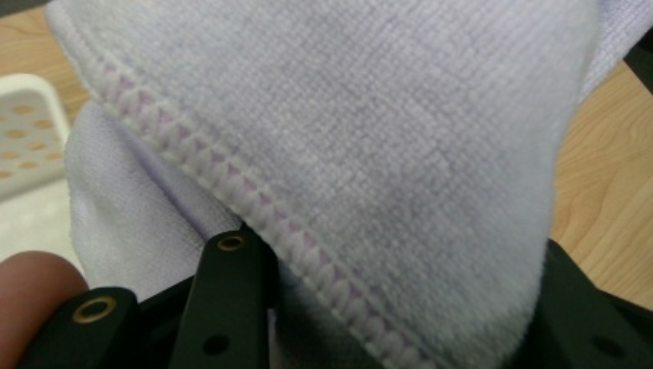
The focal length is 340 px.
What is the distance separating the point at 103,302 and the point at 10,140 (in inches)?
7.62

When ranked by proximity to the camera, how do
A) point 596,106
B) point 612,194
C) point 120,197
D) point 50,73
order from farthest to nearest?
point 596,106, point 612,194, point 50,73, point 120,197

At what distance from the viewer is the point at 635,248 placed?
0.27m

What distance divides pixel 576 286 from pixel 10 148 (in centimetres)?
27.1

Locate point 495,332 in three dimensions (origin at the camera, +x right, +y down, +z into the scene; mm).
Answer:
(30, 26, 58)

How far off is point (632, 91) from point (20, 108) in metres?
0.48

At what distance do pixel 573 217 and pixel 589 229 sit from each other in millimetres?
16

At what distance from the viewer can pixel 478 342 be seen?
2.28 inches

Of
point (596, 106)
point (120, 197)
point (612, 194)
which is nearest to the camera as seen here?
point (120, 197)

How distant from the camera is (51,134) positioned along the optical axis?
0.20m

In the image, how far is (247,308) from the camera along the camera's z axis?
0.195 feet

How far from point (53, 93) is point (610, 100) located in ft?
1.42

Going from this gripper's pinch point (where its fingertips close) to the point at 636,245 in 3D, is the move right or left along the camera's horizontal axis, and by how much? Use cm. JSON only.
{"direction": "right", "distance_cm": 24.6}

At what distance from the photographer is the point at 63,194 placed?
0.23 metres

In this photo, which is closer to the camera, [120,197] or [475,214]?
[475,214]

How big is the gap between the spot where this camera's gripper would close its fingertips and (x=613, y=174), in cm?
30.0

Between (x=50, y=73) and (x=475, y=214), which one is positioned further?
(x=50, y=73)

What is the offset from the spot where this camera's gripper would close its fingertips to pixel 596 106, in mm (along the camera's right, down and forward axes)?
(242, -80, 196)

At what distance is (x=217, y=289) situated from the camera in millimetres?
64

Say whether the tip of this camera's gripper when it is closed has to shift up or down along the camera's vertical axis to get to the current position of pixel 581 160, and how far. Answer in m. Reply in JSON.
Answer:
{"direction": "up", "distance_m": 0.029}

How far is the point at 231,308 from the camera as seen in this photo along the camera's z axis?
0.195 ft

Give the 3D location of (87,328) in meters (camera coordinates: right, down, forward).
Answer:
(-0.041, 0.025, 0.057)

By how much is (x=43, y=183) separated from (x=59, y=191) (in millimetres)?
12

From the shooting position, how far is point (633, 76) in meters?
0.33

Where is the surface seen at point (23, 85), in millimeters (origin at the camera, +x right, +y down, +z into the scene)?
(-151, -50, 165)

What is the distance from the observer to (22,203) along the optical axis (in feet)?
0.74
